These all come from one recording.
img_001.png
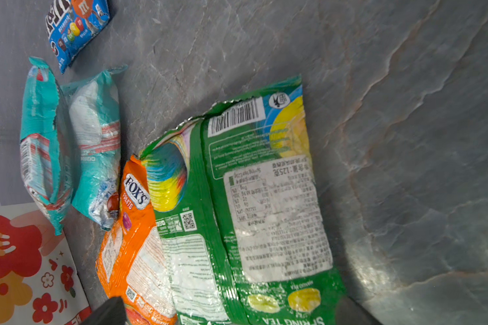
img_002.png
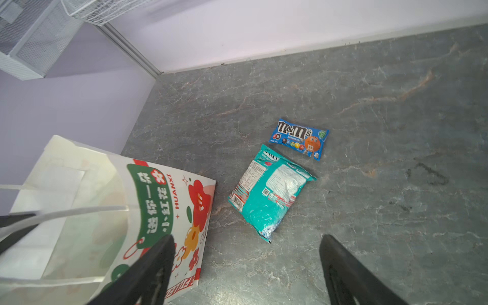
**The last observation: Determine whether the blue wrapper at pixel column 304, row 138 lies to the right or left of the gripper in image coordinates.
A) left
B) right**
B

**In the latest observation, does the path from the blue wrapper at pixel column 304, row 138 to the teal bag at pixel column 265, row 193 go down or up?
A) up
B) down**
B

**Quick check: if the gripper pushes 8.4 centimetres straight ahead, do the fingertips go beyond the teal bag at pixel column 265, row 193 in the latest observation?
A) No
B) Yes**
A

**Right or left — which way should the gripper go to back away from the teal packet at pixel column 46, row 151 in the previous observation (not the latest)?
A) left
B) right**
B

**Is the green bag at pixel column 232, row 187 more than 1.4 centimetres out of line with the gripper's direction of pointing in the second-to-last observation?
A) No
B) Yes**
B

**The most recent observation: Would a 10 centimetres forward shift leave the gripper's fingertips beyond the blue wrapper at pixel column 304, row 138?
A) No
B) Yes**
A

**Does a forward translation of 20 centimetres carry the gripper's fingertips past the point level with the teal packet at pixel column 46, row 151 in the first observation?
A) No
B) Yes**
B

